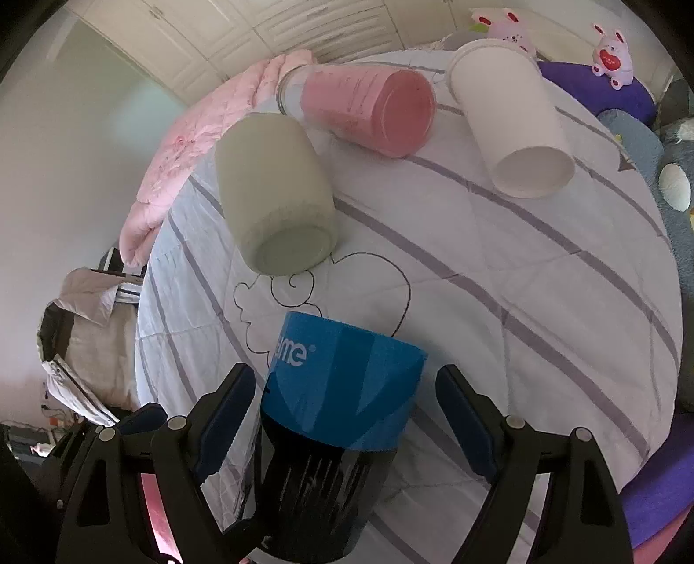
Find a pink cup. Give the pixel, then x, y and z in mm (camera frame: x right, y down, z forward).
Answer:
[371, 110], at (15, -103, 138)

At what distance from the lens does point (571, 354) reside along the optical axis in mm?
95

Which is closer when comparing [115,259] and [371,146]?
[371,146]

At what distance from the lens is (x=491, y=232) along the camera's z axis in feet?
0.443

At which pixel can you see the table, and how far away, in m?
(547, 281), 0.112 m

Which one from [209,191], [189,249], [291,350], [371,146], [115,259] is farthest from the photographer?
[115,259]

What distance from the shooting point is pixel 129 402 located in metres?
0.582

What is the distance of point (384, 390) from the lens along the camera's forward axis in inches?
3.39

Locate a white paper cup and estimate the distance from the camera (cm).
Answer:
(512, 119), 10.0 cm

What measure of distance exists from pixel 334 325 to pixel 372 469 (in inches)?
2.21

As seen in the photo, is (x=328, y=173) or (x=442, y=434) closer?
(x=442, y=434)

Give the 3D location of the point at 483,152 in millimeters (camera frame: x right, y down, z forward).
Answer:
(77, -74, 126)

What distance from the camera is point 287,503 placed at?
7.1 cm

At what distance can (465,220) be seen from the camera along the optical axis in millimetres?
144

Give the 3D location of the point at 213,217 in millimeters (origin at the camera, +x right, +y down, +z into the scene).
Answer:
(-138, -69, 253)

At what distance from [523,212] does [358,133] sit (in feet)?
0.378

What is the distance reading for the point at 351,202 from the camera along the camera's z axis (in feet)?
0.598

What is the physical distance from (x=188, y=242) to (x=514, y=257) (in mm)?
297

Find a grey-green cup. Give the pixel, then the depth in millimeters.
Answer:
(274, 193), 136 millimeters

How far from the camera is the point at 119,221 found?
1756 millimetres

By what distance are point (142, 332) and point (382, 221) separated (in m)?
0.292
